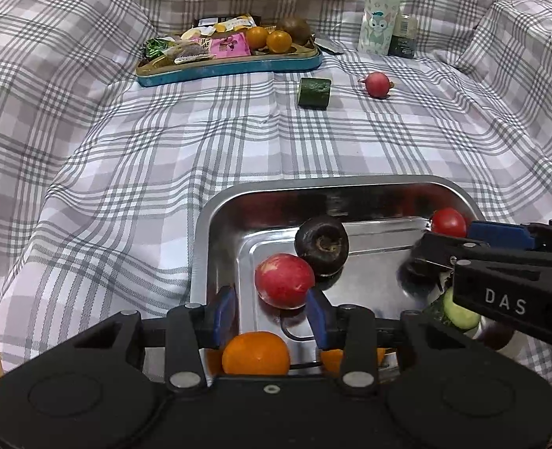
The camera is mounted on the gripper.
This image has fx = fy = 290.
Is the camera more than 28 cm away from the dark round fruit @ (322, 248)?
no
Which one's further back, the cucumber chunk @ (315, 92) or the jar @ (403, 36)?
The jar.
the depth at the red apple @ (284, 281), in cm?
That's 18.6 cm.
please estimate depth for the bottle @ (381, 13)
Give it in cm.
I'd estimate 40.6 cm.
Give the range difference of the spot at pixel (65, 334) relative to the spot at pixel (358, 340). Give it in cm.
3.9 cm behind.
